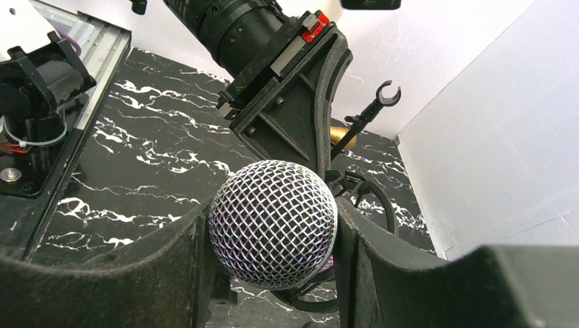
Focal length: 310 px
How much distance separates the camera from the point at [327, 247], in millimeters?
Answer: The depth is 113 millimeters.
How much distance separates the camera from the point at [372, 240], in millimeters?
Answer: The depth is 89 millimeters.
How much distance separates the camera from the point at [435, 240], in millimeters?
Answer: The depth is 702 millimeters.
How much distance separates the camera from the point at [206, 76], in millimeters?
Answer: The depth is 674 millimeters.
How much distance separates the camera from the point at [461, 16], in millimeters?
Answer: The depth is 665 millimeters.
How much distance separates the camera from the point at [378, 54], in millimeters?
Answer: The depth is 714 millimeters.
